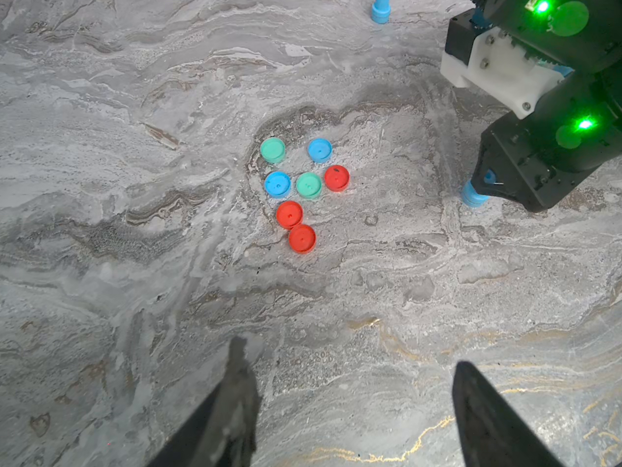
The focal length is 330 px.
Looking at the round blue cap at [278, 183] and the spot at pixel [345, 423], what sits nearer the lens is the spot at pixel [345, 423].
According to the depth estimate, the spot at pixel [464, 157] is 34.6 cm from the camera.
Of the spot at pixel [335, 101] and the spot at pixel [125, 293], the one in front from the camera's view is the spot at pixel [125, 293].
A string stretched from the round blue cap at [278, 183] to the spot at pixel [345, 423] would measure 20.8 cm.
